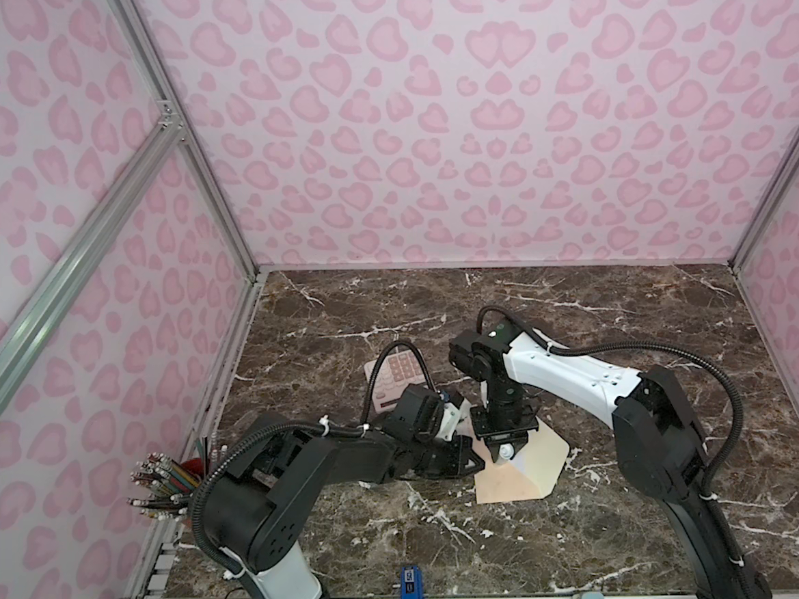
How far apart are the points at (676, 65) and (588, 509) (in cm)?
79.6
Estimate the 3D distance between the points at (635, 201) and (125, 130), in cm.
98.7
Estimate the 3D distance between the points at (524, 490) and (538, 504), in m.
0.032
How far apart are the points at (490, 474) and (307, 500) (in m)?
0.458
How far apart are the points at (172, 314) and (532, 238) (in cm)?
77.9
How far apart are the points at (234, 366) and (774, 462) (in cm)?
106.6
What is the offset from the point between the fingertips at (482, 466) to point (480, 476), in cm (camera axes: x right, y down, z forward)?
-0.3, 1.7, -0.6
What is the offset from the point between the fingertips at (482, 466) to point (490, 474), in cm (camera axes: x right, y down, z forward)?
1.4, 1.1, -1.2
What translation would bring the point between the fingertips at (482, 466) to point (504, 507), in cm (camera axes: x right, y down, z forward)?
3.7, 5.9, -4.0
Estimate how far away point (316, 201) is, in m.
1.131
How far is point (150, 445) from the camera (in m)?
0.901
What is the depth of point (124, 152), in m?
0.842
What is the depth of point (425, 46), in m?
0.893
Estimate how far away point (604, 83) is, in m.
0.944
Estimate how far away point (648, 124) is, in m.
1.002
